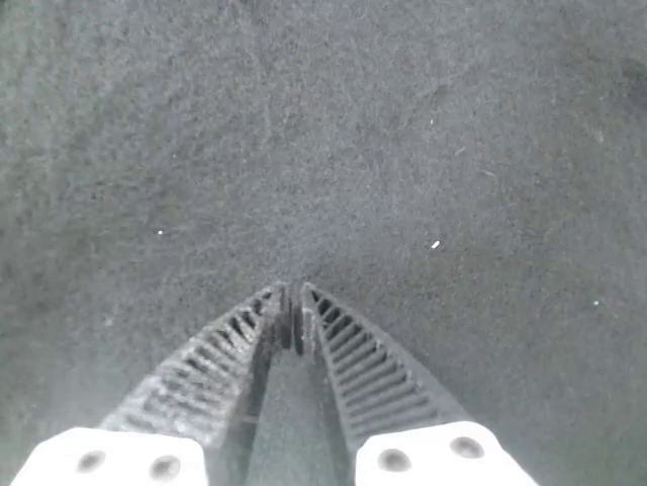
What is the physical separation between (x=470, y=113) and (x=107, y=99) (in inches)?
4.32

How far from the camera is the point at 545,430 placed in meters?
0.133

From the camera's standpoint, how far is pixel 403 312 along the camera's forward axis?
13.6 centimetres

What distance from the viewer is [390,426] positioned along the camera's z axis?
8.3cm

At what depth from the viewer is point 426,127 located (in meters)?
0.139

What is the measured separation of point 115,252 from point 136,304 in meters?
0.016

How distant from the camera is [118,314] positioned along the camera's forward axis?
5.29 inches

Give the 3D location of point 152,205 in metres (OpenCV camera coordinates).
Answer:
(-0.049, -0.009, 0.137)

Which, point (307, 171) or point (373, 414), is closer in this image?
point (373, 414)

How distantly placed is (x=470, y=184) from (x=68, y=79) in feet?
0.413

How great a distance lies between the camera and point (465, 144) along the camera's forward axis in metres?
0.139

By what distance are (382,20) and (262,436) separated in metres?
0.128

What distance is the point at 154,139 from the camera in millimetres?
138

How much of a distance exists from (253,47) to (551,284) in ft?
0.376

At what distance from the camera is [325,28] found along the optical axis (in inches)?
5.57

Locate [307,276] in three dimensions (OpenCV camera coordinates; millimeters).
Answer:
(-3, 12, 137)

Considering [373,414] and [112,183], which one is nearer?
[373,414]

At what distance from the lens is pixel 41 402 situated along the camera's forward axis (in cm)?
13.2

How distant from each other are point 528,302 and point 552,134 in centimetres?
5.1

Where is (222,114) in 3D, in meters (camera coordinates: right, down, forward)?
(-0.029, -0.037, 0.139)

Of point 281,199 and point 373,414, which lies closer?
point 373,414
